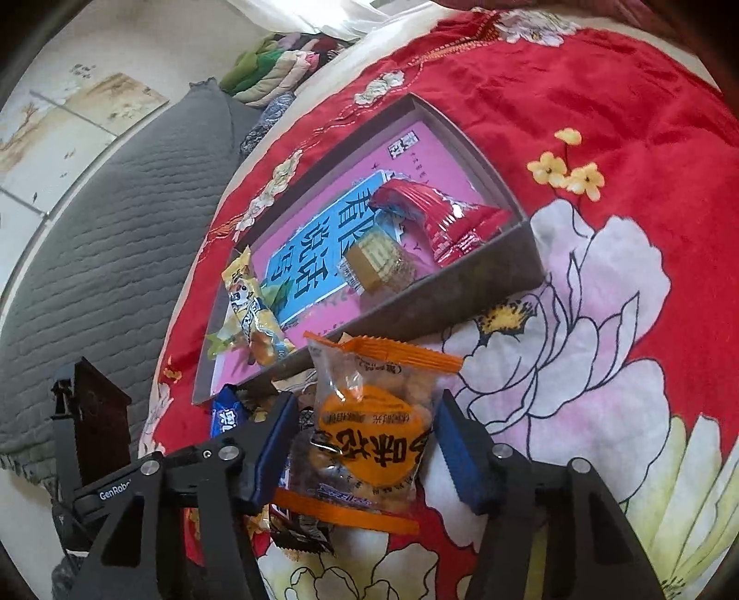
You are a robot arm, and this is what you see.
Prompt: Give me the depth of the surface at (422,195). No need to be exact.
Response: 13 cm

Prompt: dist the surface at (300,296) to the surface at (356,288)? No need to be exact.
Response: 9 cm

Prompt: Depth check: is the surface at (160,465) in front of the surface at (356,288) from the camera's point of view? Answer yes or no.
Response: Yes

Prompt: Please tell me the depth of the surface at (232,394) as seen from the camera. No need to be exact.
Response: 17 cm

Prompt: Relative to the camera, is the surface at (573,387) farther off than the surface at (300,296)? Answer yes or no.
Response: No

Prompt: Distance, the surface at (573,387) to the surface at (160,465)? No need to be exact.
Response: 14 cm

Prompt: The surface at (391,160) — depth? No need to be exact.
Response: 22 cm

